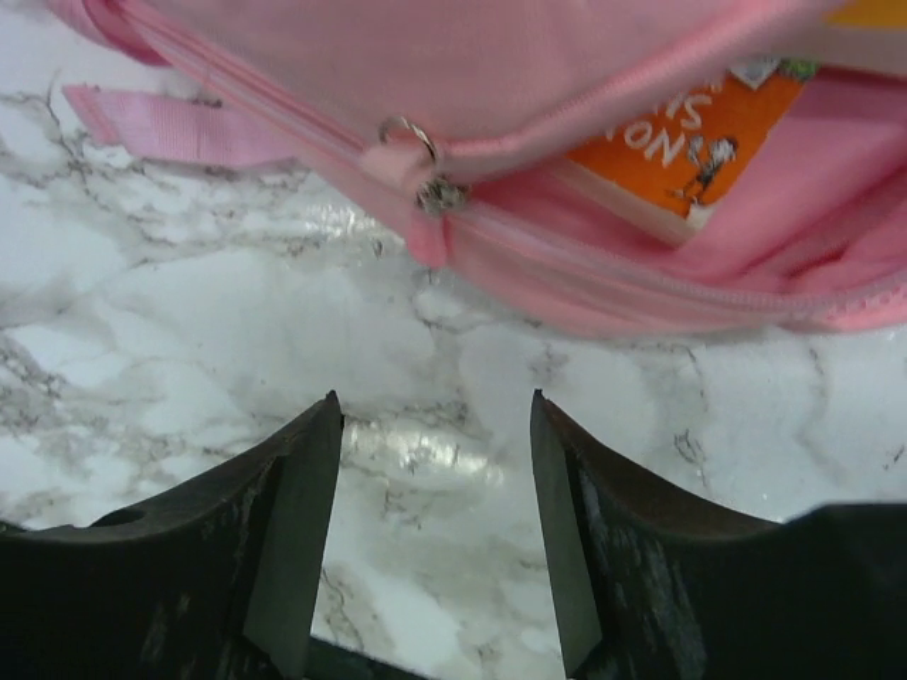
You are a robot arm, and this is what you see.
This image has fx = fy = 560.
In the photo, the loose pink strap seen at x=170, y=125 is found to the left of the gripper.
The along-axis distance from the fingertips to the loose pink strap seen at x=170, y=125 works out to 6.2 inches.
